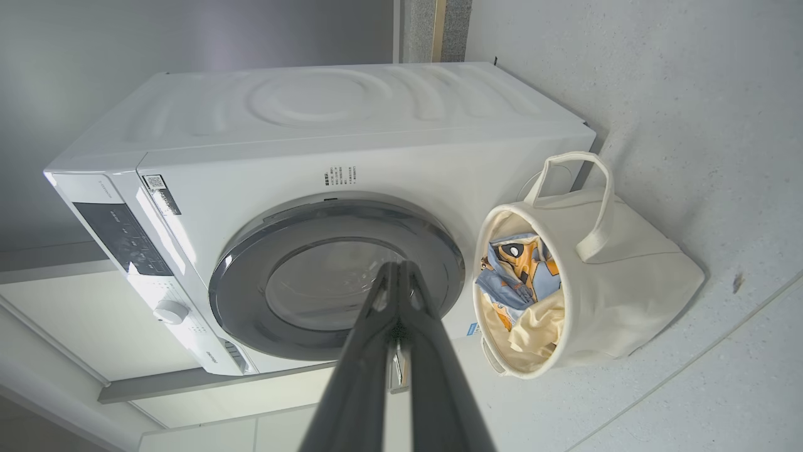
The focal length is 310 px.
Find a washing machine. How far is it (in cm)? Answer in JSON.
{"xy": [258, 181], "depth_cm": 43.9}
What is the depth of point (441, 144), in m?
0.476
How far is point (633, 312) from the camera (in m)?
0.376
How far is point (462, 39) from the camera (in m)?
0.964
